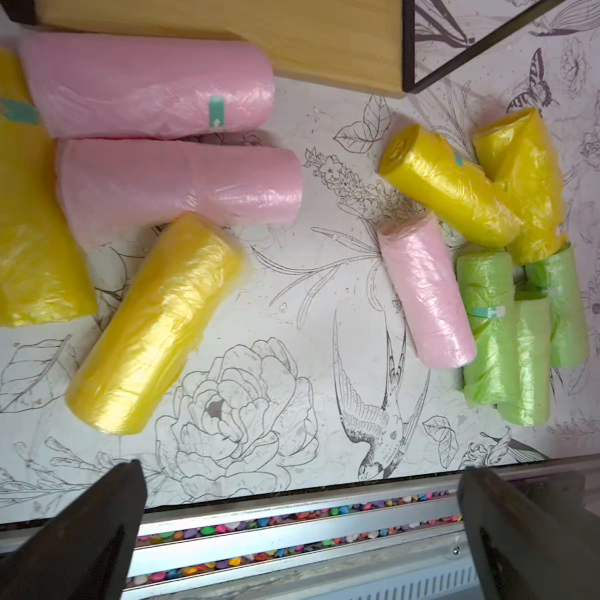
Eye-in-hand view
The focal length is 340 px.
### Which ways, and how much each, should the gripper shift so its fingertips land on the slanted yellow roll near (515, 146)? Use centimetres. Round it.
right: 20, up: 6 and forward: 28

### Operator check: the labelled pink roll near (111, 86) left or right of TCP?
left

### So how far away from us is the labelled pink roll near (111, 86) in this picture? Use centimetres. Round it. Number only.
19

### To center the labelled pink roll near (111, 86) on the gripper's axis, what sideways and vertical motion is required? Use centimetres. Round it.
left: 11 and up: 10

